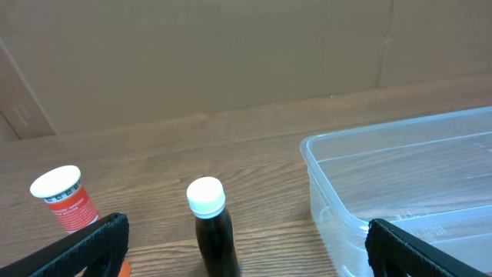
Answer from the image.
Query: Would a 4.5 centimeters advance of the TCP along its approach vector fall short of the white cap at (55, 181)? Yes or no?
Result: yes
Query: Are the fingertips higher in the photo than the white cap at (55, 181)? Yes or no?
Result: no
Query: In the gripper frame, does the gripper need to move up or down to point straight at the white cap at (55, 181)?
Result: down
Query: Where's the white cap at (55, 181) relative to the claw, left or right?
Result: left
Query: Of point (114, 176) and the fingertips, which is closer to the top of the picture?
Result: point (114, 176)
